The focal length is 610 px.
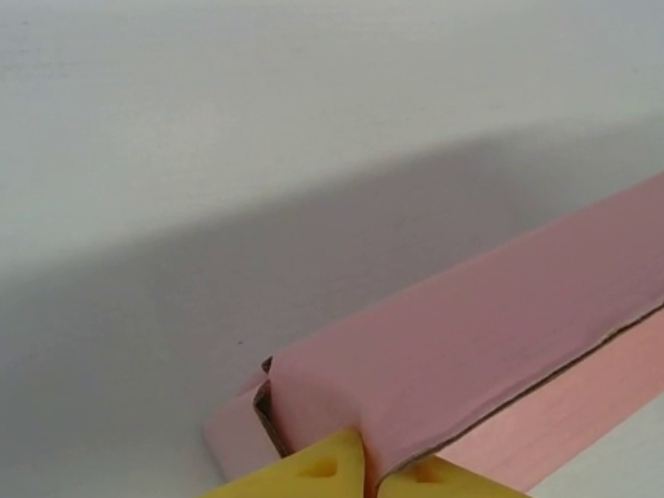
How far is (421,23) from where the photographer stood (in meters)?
0.277

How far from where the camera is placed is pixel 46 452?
18.1cm

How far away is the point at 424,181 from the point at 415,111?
3.3 centimetres

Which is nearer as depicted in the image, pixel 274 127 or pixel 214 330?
pixel 214 330

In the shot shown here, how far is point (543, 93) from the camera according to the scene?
28.3 cm

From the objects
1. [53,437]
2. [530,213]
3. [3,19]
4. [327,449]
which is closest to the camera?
[327,449]

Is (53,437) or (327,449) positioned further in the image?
(53,437)

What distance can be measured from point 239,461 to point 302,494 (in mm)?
104

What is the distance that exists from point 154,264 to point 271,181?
2.09 inches

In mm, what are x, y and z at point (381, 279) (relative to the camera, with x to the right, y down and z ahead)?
(19, 12, 228)

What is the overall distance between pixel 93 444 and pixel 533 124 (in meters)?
0.221

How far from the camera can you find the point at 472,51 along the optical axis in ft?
0.919

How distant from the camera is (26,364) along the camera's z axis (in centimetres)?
18.8

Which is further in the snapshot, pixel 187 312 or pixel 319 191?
pixel 319 191

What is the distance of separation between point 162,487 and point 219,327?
52mm

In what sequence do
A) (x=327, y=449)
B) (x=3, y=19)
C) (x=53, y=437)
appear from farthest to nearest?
(x=3, y=19)
(x=53, y=437)
(x=327, y=449)

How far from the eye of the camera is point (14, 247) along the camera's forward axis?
19.9cm

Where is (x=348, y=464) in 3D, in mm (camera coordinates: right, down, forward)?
(2, 29, 82)

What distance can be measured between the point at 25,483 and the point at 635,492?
0.211 metres

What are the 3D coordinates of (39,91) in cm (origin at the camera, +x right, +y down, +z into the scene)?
(-10.3, -5.5, 21.9)

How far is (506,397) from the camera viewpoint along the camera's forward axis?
3.65 inches

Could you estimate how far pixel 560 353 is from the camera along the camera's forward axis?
0.101m

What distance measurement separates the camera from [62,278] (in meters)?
0.199
